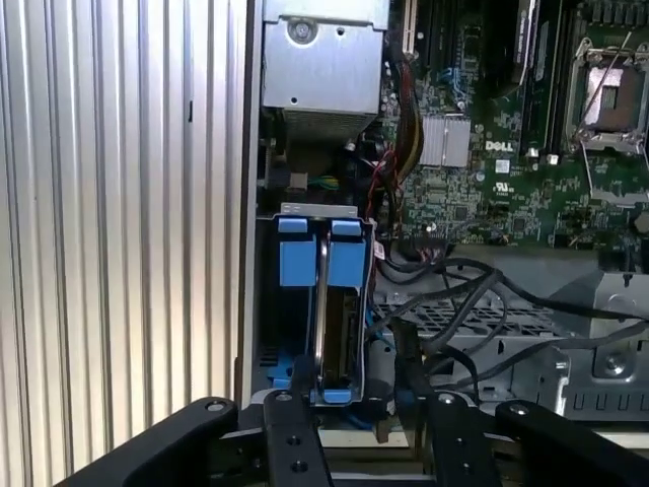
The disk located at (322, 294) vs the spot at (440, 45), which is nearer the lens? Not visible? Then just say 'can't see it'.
The disk located at (322, 294).

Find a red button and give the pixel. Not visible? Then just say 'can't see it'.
can't see it

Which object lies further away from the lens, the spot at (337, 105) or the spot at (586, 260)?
The spot at (586, 260).

